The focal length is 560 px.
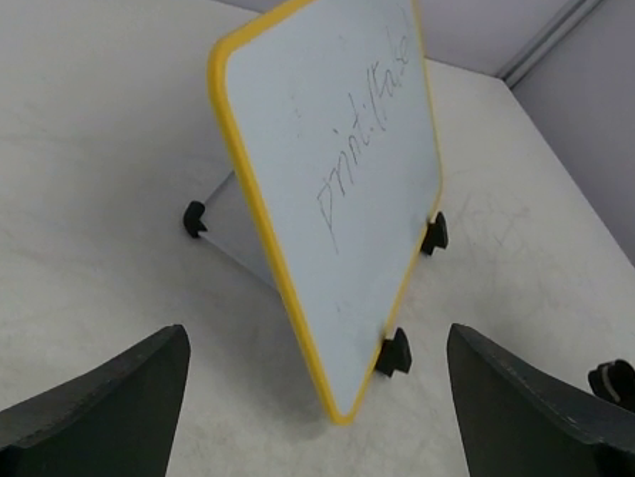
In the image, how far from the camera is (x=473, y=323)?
1.539 feet

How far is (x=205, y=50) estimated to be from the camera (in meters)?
0.489

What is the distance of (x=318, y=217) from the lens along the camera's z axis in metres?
0.283

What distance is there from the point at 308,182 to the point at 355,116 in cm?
7.7

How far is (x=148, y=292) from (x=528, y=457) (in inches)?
10.28

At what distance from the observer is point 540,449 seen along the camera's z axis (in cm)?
8.7

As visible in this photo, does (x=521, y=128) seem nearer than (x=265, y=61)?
No

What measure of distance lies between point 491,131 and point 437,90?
9.4 centimetres

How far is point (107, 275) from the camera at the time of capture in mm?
309

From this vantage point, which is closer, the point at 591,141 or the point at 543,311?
the point at 543,311

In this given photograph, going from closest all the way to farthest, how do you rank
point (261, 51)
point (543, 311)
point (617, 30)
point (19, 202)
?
point (261, 51), point (19, 202), point (543, 311), point (617, 30)

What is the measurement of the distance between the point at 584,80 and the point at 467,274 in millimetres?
504

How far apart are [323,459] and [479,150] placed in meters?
0.484

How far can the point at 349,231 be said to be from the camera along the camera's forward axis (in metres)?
0.317

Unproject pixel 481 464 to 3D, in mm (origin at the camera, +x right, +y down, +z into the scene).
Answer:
(36, 49, 118)

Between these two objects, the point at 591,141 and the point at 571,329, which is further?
the point at 591,141

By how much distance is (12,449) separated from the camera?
6.9 cm

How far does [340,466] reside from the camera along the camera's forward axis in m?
0.315

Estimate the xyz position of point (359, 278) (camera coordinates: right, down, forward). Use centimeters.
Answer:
(2.5, 2.4, 32.8)

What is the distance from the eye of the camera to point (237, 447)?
0.288 m

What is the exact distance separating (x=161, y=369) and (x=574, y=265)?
0.623m

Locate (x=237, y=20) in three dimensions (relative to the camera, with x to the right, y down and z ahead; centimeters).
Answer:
(-7.7, -20.7, 54.5)

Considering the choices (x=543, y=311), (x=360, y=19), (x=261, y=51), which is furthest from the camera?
(x=543, y=311)
